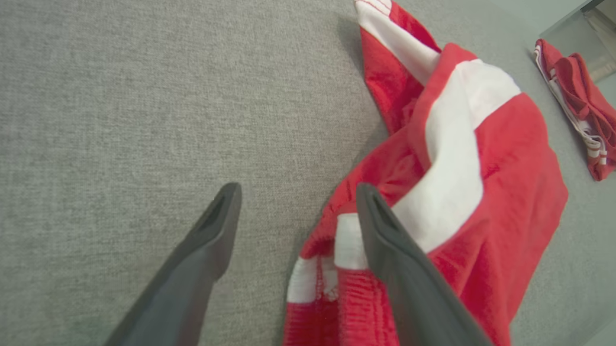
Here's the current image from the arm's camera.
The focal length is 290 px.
<question>How far are the red shorts @ (x=502, y=209) and the surface at (x=430, y=313) from each other in inches?</question>
<answer>The distance is about 4 inches.</answer>
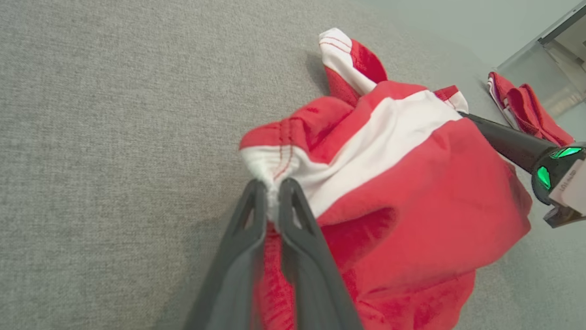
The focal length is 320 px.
<question>How far are the surface at (x=562, y=172) and the surface at (x=200, y=33) from each other in inches?</question>
<answer>The distance is about 11 inches.</answer>
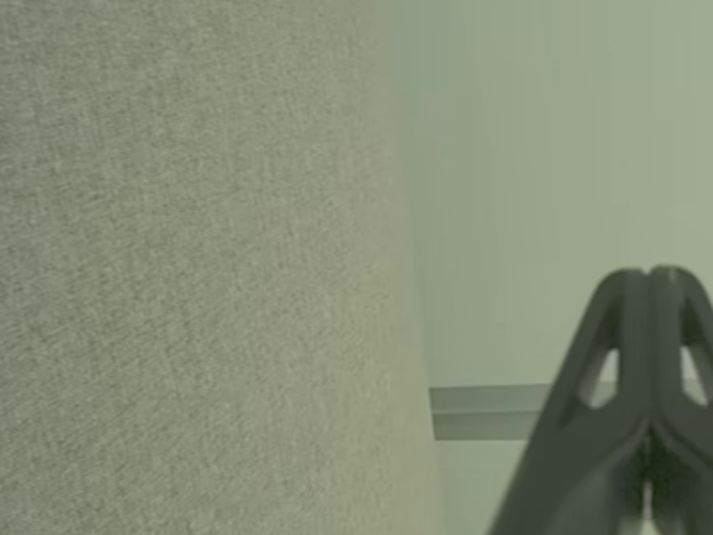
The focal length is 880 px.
<question>How far are the surface at (x=314, y=273) and the surface at (x=139, y=11) from each other in inches?</question>
<answer>The distance is about 5 inches.</answer>
